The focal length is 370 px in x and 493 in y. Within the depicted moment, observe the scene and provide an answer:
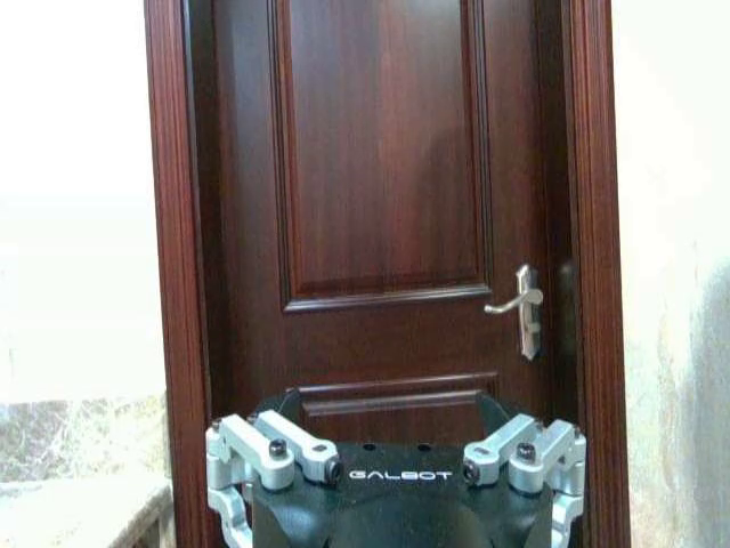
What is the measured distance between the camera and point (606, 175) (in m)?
0.700

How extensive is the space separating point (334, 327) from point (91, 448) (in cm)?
52.5

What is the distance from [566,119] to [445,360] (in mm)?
436

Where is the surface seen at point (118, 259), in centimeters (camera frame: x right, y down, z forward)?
(-52.6, -2.6, 77.4)

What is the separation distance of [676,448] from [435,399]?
46.9cm

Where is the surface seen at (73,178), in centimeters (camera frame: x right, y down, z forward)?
(-61.8, -15.2, 77.3)

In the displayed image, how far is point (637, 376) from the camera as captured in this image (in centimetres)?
73.5

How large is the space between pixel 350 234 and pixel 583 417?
1.775 feet

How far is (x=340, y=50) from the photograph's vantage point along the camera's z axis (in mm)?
838

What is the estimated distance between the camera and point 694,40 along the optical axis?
730mm

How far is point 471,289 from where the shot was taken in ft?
2.704

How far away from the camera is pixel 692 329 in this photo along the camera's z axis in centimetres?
72.9

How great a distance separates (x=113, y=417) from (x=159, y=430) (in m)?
0.097

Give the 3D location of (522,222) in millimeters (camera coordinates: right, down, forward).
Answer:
(332, -90, 819)

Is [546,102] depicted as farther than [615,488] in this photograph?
Yes

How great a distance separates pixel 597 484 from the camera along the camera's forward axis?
708 mm

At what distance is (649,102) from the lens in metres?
0.735

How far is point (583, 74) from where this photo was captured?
71.0cm

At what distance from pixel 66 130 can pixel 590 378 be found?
3.642 ft
